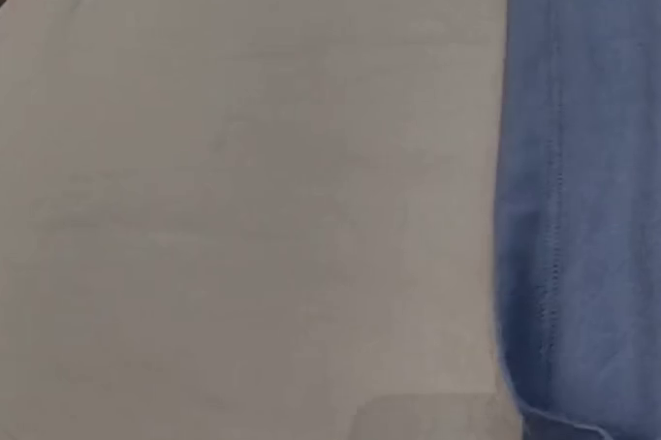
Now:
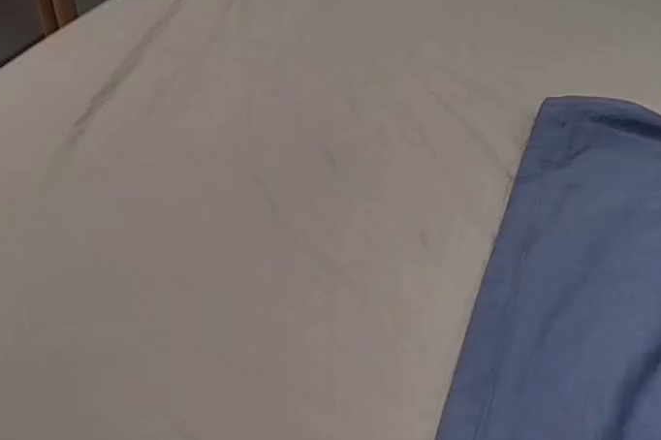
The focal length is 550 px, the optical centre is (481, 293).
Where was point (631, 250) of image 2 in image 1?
out of view
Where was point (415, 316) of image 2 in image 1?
out of view
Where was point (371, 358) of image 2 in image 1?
[415, 1]
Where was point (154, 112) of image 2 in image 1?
out of view
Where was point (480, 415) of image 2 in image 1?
[543, 5]
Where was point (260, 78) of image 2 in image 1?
out of view
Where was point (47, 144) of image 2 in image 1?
[50, 25]
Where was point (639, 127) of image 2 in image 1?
out of view
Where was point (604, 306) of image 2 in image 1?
out of view
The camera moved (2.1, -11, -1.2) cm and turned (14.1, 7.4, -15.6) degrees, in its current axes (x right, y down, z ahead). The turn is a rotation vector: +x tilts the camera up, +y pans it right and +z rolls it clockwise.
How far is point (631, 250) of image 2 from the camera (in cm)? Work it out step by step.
In image 1: out of view, so can't triangulate
Estimated depth ≈ 32.3 cm
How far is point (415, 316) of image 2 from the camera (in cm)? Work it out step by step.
In image 1: out of view, so can't triangulate
Estimated depth ≈ 27.3 cm
